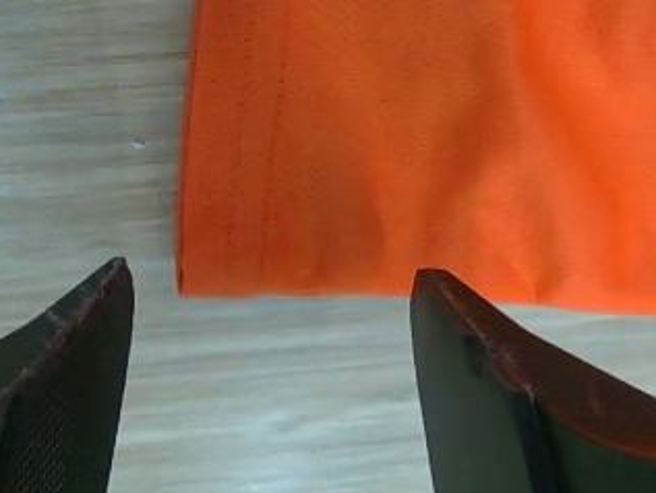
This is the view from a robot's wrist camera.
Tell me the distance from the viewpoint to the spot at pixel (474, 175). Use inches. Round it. 7 in.
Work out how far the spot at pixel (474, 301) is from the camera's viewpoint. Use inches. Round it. 5 in.
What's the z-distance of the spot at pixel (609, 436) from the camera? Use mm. 76 mm.
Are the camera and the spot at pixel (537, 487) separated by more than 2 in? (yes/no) Yes.
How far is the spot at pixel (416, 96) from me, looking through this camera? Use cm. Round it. 16 cm.
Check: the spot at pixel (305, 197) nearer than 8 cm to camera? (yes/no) No.
